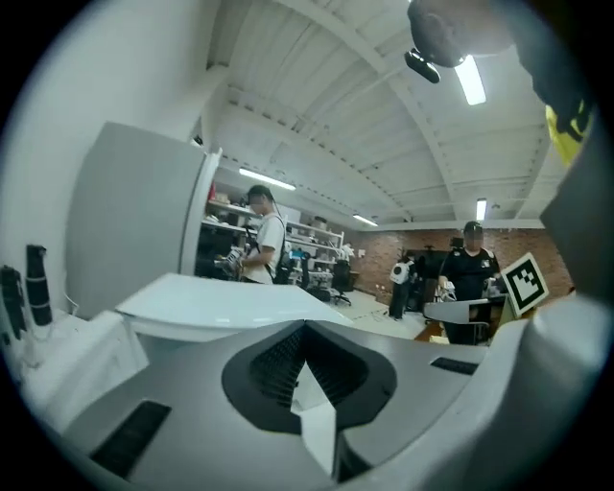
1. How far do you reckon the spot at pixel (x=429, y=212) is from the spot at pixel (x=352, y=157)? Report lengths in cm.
310 centimeters
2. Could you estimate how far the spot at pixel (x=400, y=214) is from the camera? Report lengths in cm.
396 centimeters
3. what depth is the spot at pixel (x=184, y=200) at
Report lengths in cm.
44 centimeters
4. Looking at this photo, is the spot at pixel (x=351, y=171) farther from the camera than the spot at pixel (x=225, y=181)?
no
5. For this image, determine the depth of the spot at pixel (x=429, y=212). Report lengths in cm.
349 centimeters
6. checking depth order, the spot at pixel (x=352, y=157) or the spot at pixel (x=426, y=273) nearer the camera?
the spot at pixel (x=352, y=157)
